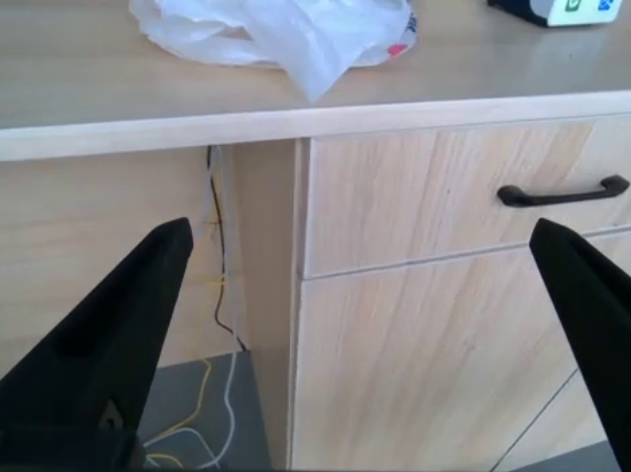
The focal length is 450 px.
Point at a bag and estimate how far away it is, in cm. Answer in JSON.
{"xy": [320, 38], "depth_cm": 23.7}
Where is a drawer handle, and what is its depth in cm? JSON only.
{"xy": [513, 196], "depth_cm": 35.0}
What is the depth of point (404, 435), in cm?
67.1
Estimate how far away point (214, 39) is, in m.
0.279
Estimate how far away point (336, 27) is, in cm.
24.1
